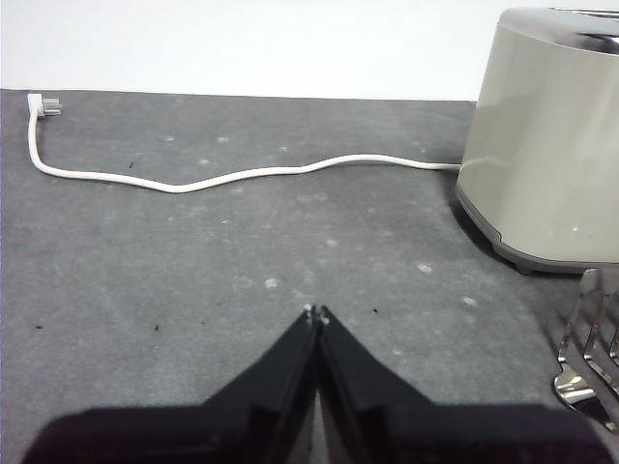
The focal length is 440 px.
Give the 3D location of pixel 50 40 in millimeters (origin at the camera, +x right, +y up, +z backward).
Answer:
(-391, 283, -647)

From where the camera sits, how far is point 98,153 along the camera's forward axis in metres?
0.50

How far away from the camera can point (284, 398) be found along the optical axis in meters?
0.08

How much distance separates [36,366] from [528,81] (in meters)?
0.36

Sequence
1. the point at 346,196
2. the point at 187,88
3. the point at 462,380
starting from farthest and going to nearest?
the point at 187,88 > the point at 346,196 > the point at 462,380

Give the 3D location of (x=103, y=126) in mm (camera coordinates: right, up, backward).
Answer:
(-275, 138, -572)

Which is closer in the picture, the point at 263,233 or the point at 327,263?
the point at 327,263

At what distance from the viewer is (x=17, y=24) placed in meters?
0.63

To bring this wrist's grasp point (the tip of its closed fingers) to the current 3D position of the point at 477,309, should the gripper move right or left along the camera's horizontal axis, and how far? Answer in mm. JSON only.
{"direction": "right", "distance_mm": 114}

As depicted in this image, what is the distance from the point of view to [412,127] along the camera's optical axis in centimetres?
64.8

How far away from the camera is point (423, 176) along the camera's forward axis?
1.650 ft

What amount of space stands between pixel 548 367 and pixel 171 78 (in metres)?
0.66

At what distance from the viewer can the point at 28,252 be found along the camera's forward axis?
0.34 metres

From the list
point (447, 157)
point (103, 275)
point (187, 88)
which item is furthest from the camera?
point (187, 88)

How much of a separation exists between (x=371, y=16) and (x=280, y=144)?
296mm

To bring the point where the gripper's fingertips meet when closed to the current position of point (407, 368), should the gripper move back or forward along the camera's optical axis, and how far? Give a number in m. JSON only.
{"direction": "forward", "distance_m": 0.145}

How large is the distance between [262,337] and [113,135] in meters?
0.39

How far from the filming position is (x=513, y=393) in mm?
257

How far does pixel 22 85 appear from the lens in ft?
2.22

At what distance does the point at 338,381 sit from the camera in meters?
0.09

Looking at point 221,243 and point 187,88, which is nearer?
point 221,243

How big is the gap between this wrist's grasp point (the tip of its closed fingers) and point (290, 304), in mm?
188

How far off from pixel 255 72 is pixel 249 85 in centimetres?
2.3

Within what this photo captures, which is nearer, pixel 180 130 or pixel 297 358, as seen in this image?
pixel 297 358

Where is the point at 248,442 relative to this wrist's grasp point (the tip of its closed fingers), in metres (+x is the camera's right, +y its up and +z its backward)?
(-0.009, 0.004, 0.069)

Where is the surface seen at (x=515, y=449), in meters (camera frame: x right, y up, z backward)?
(0.023, -0.026, -0.052)

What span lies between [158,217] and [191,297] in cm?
11.5
